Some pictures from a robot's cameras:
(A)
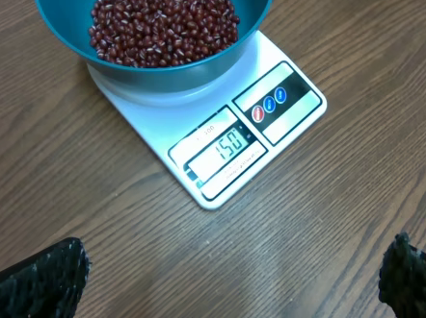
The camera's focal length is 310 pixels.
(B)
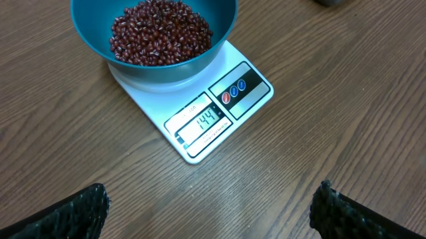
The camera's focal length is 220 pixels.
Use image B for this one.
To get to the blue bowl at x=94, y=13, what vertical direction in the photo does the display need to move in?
up
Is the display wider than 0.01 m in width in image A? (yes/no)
yes
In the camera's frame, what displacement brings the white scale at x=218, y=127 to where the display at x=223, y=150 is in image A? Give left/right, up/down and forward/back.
right 0.004 m, then down 0.020 m, then back 0.005 m
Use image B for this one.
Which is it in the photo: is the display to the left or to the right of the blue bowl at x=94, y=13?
right
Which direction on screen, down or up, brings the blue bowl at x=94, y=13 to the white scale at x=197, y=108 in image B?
down
